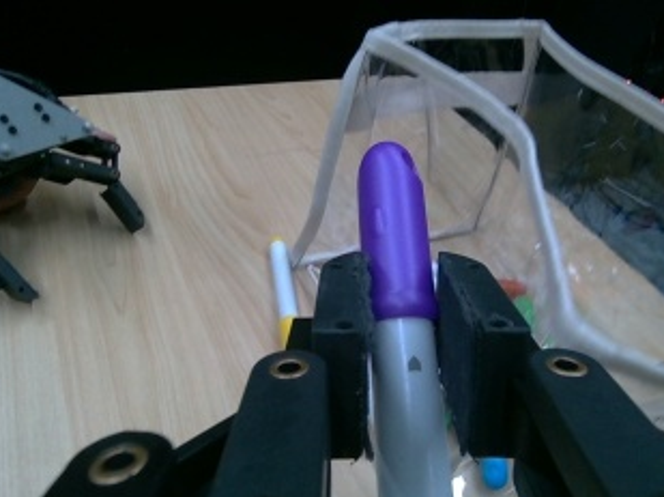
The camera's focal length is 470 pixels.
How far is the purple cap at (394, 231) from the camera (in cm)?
12.8
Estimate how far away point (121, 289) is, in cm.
35.2
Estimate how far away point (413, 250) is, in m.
0.11
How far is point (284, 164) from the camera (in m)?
0.50
